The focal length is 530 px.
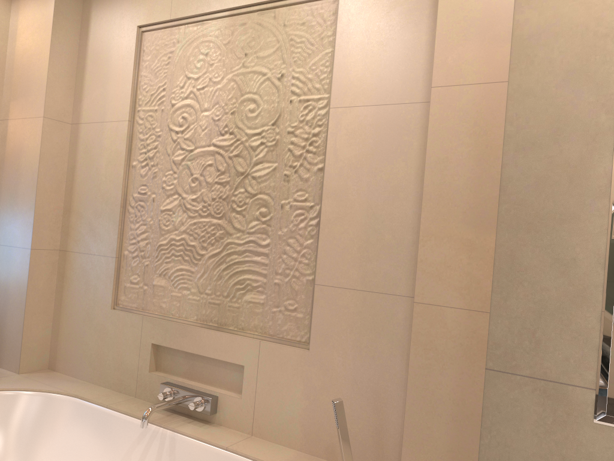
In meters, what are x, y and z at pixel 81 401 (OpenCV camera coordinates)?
(-0.97, 0.74, 2.29)

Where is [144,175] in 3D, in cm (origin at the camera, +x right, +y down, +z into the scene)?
(-74, -25, 244)

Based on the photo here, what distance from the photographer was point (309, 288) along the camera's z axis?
6.42ft

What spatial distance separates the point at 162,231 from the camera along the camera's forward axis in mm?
2356

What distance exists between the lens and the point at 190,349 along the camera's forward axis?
2200mm

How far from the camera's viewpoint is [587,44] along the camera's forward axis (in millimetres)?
687

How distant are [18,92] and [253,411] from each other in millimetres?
1987

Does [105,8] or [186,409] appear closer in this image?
[186,409]

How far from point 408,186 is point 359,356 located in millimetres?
594

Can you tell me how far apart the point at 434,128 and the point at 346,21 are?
0.61 m

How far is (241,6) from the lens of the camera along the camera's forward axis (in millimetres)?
2183

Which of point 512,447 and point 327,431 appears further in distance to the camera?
point 327,431

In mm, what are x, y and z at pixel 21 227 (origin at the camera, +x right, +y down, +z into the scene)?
(-1401, -16, 2607)

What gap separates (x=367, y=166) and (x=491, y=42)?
1.82 feet

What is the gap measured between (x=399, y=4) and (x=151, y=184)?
1310 mm

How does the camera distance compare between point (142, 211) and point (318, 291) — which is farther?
point (142, 211)

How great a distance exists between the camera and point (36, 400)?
2331 millimetres

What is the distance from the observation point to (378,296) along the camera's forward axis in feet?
5.87

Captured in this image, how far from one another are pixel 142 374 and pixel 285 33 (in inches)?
61.4

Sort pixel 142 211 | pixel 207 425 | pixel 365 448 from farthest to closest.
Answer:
pixel 142 211, pixel 207 425, pixel 365 448

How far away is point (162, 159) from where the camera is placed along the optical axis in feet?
7.83

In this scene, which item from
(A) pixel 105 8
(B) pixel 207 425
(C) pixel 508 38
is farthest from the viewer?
(A) pixel 105 8

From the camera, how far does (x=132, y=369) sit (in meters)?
2.36
